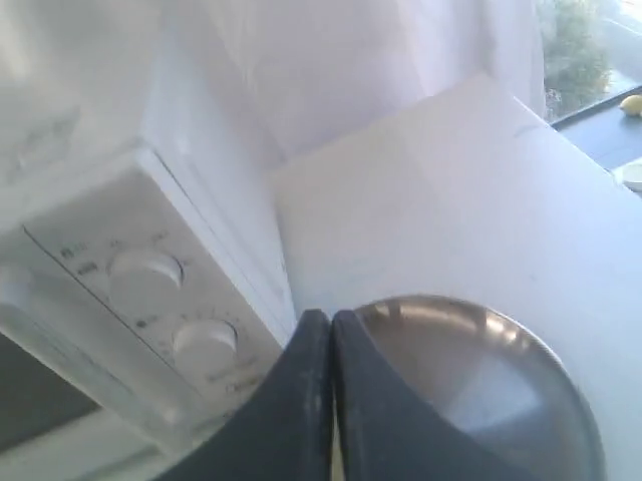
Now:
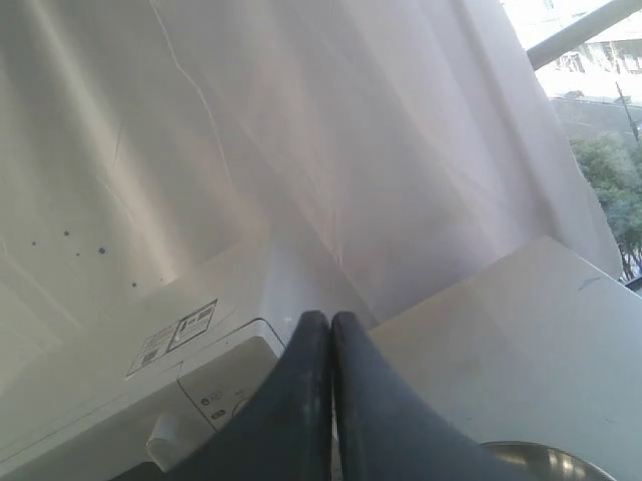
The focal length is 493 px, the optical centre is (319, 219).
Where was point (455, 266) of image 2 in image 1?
[381, 99]
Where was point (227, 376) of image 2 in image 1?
[95, 220]
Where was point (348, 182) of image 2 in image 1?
out of view
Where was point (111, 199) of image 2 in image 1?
out of view
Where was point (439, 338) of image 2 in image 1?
[358, 178]
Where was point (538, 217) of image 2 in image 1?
[477, 50]
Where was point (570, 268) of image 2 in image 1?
[506, 109]
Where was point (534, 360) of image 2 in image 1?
[459, 206]
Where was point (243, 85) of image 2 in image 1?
out of view
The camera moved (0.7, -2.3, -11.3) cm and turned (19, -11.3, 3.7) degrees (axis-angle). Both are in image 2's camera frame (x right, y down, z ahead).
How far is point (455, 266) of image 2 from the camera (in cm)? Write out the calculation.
Same point in image 1: (381, 99)
Lens distortion: small
Corrected for the turn = (381, 99) rotated by (-19, 11.3, -3.7) degrees = (479, 257)
Disparity in x = 479 - 455 = 24 px
Pixels from centre = 479 - 319 = 160 px
Depth = (focal length · move right - pixels from centre · move ahead) / disparity = (493 · 0.7 - 160 · (-11.3)) / 24 = (345.1 - (-1808)) / 24 = 2153.1 / 24 = 89.7 cm
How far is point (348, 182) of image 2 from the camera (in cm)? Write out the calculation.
Same point in image 1: out of view, so can't triangulate
Estimated depth ≈ 82.7 cm
